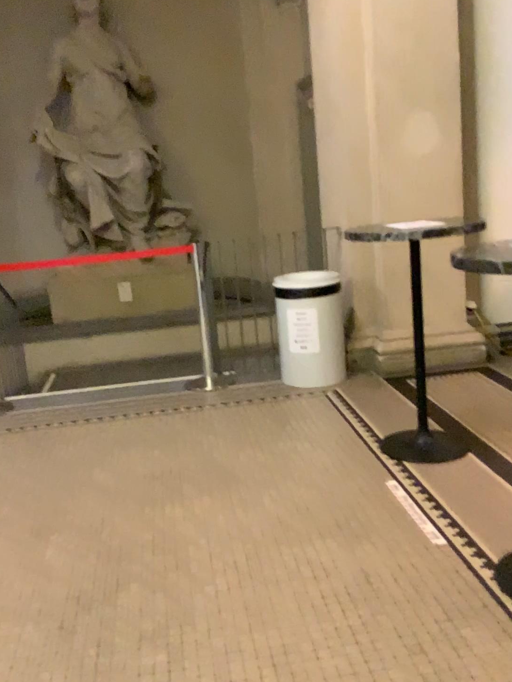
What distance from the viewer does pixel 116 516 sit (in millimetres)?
3302

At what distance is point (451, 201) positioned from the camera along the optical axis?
498 cm

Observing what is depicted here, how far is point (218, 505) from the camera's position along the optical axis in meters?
3.34

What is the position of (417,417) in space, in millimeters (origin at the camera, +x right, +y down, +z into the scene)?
(837, 397, 3930)

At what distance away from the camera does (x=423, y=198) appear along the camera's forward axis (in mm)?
4938

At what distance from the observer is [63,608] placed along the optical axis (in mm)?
2608

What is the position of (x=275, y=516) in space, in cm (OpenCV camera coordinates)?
(8, 74, 319)

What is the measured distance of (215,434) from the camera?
425 cm

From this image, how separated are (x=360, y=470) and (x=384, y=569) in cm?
91

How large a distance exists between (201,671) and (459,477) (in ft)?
5.37

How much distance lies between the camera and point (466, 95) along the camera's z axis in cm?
491

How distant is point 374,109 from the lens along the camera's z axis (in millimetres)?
4812

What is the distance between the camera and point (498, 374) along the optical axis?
16.0 ft

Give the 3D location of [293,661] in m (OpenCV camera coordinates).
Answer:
(0.11, 0.95, 2.24)

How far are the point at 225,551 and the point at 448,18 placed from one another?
3618 millimetres

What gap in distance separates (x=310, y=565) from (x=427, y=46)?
345cm

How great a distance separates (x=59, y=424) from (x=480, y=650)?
10.2 feet
